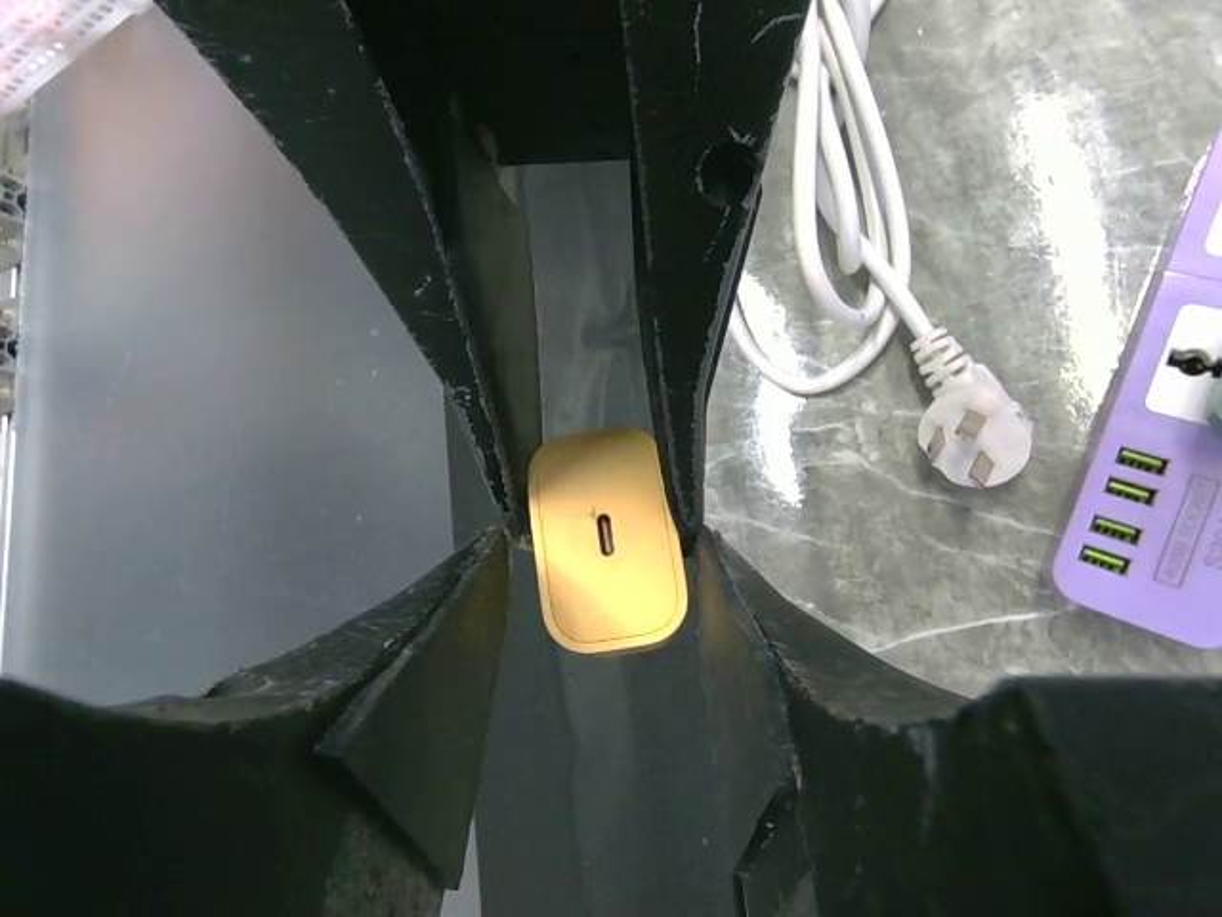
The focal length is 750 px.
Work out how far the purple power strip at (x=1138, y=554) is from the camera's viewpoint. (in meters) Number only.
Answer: 0.217
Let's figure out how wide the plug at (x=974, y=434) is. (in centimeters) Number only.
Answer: 3.2
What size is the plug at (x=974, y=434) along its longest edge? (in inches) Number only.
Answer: 1.9
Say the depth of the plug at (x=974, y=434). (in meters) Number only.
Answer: 0.235
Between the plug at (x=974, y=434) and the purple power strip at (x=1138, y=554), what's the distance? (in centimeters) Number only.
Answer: 5.6
